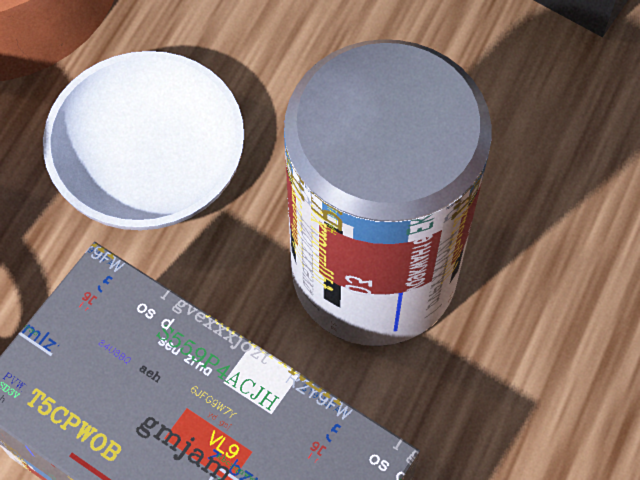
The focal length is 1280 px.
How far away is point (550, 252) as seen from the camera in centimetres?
52.0

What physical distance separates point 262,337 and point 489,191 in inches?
4.44

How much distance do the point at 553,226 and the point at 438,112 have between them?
0.446ft

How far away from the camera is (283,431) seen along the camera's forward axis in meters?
0.415

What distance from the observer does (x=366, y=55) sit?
415 millimetres

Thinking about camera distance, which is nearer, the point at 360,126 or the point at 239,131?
the point at 360,126

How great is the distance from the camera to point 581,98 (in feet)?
1.802

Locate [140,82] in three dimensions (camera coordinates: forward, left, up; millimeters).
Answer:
(541, 76, 66)

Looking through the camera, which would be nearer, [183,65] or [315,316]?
[315,316]

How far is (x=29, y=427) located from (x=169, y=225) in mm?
116

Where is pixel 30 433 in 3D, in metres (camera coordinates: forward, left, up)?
(0.415, 0.094, -0.063)

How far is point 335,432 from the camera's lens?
0.415 metres

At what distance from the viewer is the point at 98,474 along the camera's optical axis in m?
0.410

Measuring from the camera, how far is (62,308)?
17.06 inches

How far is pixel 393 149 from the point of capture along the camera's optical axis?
40.1 cm

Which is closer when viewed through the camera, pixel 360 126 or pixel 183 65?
pixel 360 126

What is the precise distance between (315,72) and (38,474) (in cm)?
18.3
